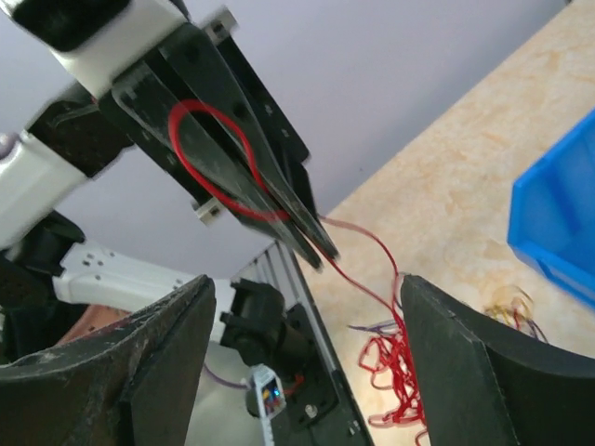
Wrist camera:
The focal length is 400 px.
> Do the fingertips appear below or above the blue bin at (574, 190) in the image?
The fingertips appear below the blue bin at (574, 190) in the image.
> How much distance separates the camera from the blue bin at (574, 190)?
Measured from the camera, the blue bin is 402 mm away.
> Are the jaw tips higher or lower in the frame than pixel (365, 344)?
In the frame, the jaw tips appear higher than pixel (365, 344).
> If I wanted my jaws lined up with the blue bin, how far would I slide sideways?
The horizontal offset in the image from the tool tip to the blue bin is 260 mm to the right.
